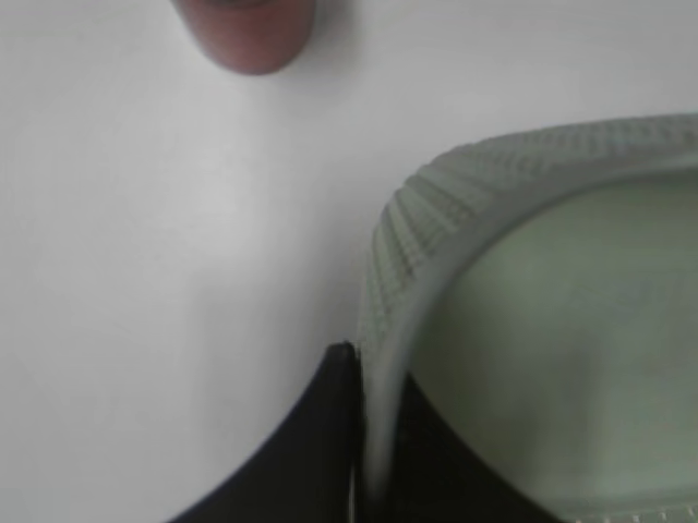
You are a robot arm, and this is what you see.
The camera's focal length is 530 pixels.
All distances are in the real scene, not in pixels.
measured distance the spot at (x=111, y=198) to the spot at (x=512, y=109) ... 17.9 cm.
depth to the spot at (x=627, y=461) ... 17.3 cm.
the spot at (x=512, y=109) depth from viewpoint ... 24.2 cm.
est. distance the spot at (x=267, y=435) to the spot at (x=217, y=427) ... 2.2 cm.
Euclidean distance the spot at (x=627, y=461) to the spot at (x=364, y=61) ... 18.2 cm.
